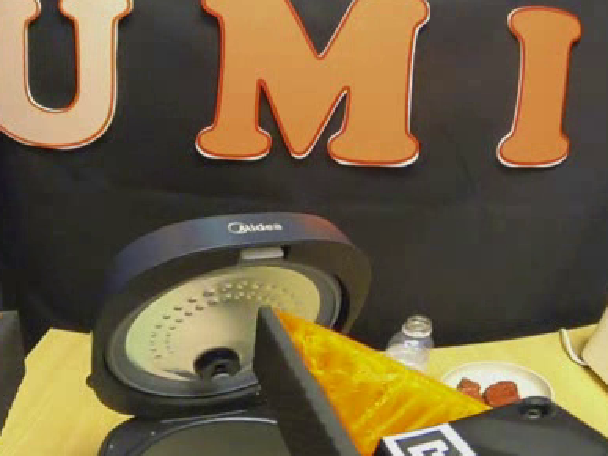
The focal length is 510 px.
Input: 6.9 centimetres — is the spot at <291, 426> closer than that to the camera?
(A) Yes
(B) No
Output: B
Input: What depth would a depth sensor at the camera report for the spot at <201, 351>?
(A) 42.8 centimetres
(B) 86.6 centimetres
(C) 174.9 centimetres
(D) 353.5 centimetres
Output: A
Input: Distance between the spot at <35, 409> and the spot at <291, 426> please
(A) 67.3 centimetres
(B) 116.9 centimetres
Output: A
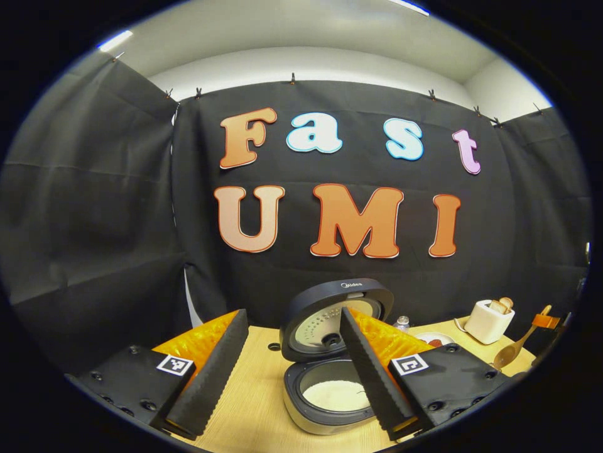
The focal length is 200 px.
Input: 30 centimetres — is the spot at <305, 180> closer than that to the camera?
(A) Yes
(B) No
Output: B
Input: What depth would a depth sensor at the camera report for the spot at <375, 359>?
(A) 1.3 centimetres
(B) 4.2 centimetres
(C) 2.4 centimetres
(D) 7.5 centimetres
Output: D
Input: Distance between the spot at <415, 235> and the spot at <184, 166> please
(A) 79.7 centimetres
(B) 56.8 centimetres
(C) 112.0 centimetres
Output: C
